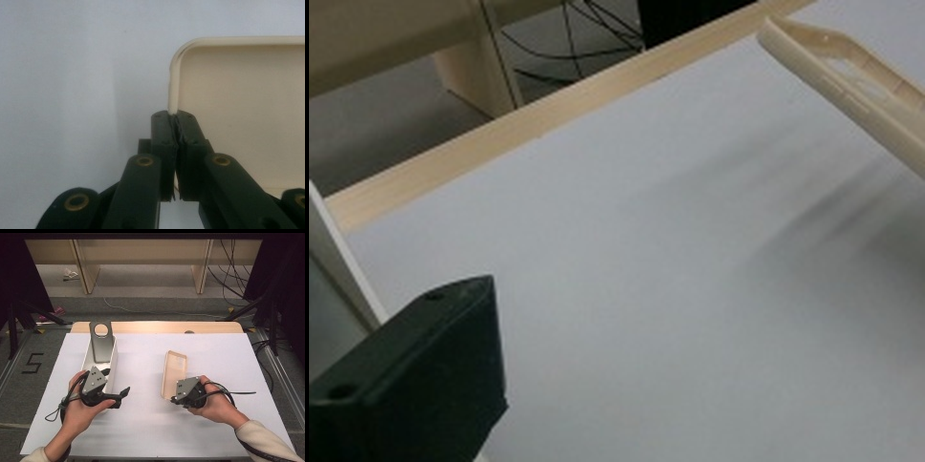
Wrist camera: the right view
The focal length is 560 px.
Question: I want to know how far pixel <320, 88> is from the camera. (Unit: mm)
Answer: 1526 mm

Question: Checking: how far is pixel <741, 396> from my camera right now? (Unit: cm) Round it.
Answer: 23 cm

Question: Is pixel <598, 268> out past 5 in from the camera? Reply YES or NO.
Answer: YES

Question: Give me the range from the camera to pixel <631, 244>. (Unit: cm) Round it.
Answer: 32 cm

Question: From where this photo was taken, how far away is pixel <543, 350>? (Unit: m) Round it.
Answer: 0.27 m

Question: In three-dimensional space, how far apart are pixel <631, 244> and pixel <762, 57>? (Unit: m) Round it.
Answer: 0.26 m

